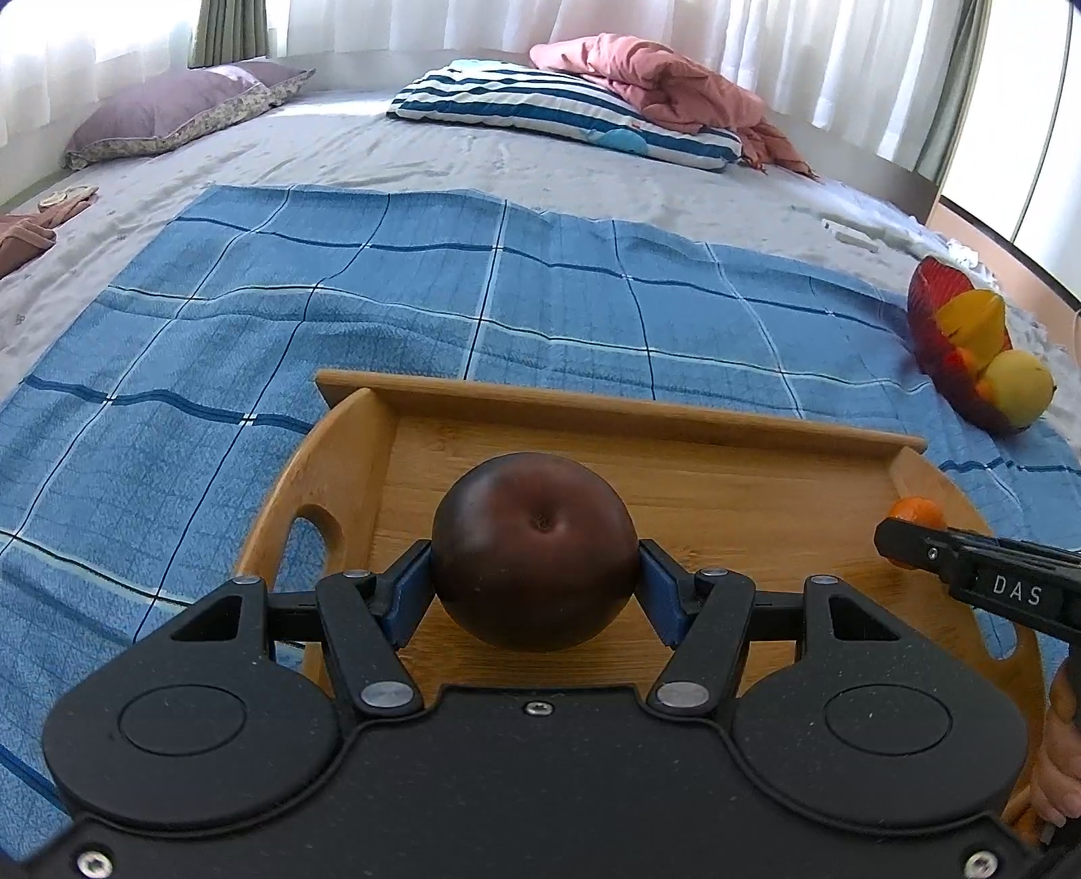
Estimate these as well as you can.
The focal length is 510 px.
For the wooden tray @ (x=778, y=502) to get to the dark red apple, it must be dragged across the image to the left.
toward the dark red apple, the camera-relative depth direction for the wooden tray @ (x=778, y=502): closer
